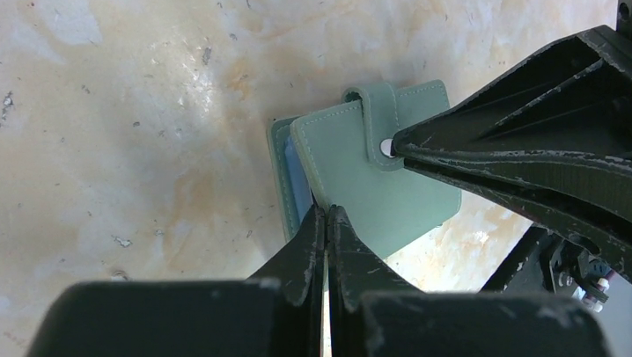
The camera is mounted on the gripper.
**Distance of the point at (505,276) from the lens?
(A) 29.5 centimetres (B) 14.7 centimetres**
(A) 29.5 centimetres

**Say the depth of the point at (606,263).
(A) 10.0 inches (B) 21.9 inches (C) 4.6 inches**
(C) 4.6 inches

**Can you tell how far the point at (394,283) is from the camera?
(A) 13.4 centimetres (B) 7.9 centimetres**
(B) 7.9 centimetres

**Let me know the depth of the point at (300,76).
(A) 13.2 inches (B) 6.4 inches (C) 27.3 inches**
(B) 6.4 inches

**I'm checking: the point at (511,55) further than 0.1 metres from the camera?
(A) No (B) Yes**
(B) Yes

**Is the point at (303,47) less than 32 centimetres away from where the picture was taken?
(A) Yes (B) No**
(A) Yes

